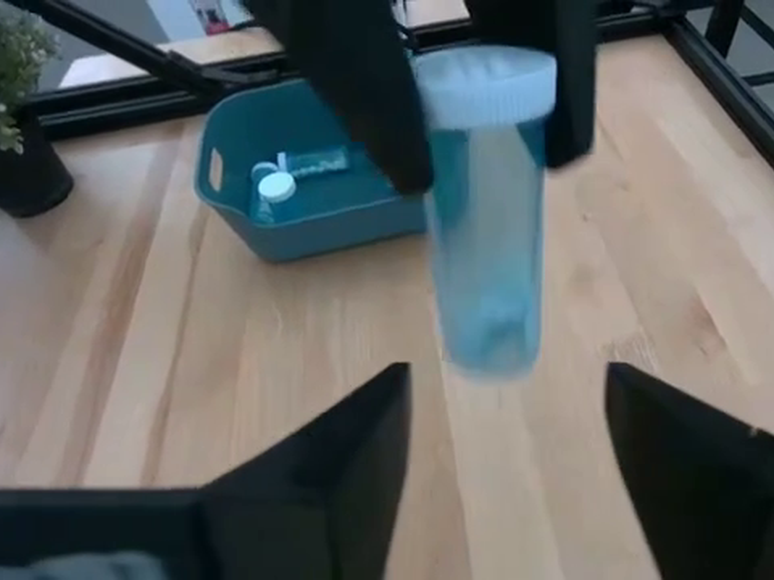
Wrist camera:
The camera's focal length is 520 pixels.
### lateral offset of the blue bottle at pixel 484,82 from the gripper fingers? Use centimetres. Count right as positive.
-0.7

### lateral offset of the small bottle at pixel 273,187 from the gripper fingers? Use centimetres. Positive means right.
-14.7

### How far forward along the gripper's axis does the small bottle at pixel 273,187 sit relative to the gripper's fingertips? Use centimetres.
29.2

### What's the camera's distance to the blue bottle at pixel 484,82? Use centimetres.
7.2

